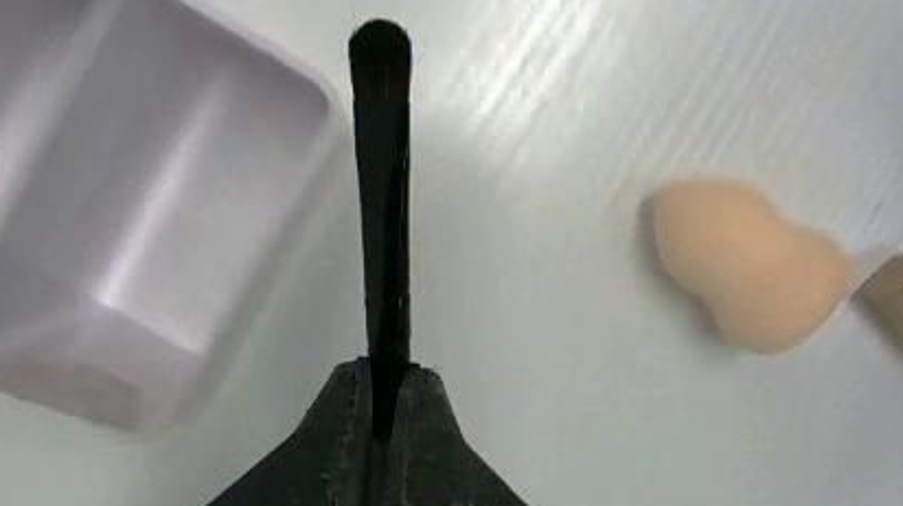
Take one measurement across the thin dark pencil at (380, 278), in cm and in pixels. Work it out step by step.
Real size: about 6.3 cm
Endpoints: (380, 20), (380, 441)
Size in pixels = 441 - 20 = 421 px
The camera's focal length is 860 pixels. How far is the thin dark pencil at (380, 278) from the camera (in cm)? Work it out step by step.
Distance from the camera = focal length * real size / size in pixels = 860 * 6.3 / 421 = 12.9 cm
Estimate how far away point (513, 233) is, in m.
0.261
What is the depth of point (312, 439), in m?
0.107
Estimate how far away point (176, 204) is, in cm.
25.9
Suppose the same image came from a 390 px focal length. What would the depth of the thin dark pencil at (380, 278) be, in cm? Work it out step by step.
Distance from the camera = focal length * real size / size in pixels = 390 * 6.3 / 421 = 5.8 cm
